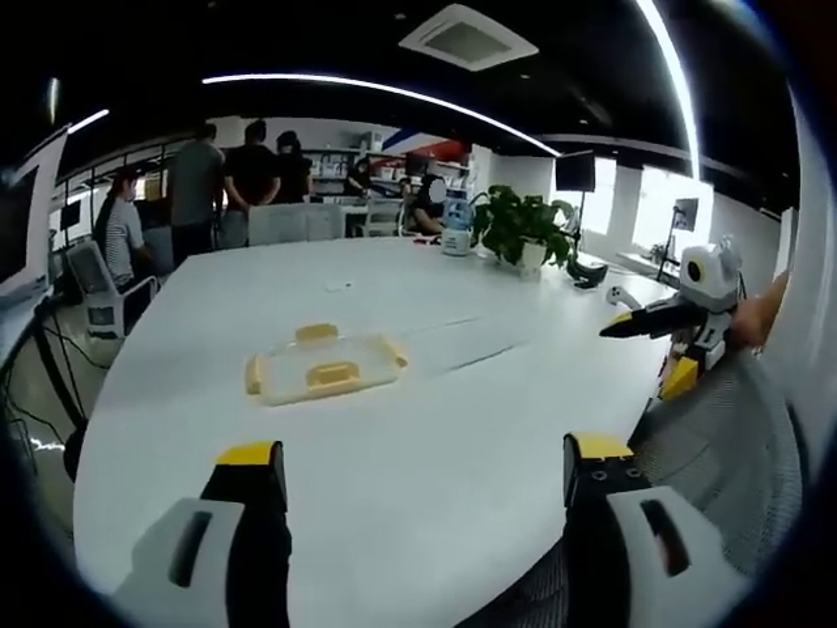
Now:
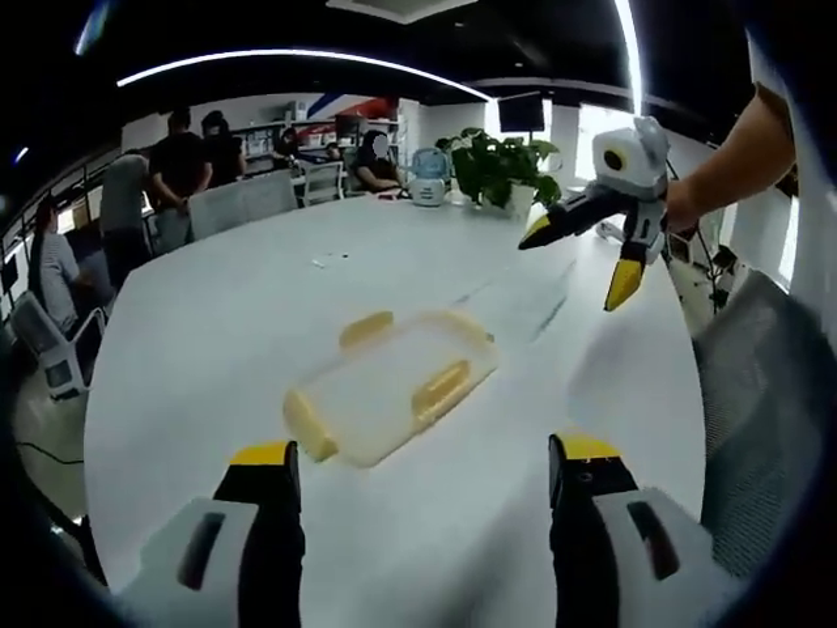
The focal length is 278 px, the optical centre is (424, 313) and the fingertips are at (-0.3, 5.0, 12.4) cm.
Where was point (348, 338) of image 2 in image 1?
[301, 335]
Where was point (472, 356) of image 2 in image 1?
[375, 367]
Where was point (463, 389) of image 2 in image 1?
[350, 383]
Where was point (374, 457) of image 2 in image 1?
[276, 401]
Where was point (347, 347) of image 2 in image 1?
[300, 341]
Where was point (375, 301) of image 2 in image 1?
[343, 320]
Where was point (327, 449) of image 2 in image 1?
[254, 387]
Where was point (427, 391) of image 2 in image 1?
[316, 372]
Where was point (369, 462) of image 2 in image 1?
[272, 403]
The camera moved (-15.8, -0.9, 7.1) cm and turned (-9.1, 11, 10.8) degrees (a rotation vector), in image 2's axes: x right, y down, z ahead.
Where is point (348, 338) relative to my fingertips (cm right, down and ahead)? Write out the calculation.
Match in image 1: (301, 335)
Lens distortion: too large to triangulate
Depth ~ 24.4 cm
Right of the camera ~ -6.9 cm
Down from the camera ~ 2.2 cm
From the fingertips = (right, down, depth) - fingertips = (-6.9, 2.2, 24.4) - (-0.3, 5.0, 12.4) = (-6.6, -2.8, 12.0) cm
Between the fingers? no
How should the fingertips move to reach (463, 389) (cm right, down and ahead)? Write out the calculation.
Match in image 1: (350, 383)
Lens distortion: small
Without the rotation = (350, 383) rotated by (9.1, -11, -10.8) degrees = (304, 359)
Parallax in x = 304 - 463 = -159 px
Pixels from centre = 304 - 424 = -120 px
Depth = (focal length * move right - pixels from centre * move ahead) / parallax = (278 * (-15.8) - (-120) * 7.1) / (-159) = (-4392.4 - (-852)) / (-159) = -3540.4 / (-159) = 22.3 cm
Right of the camera ~ 3.2 cm
Down from the camera ~ 6.3 cm
From the fingertips = (right, down, depth) - fingertips = (3.2, 6.3, 22.3) - (-0.3, 5.0, 12.4) = (3.5, 1.3, 9.9) cm
Between the fingers? no
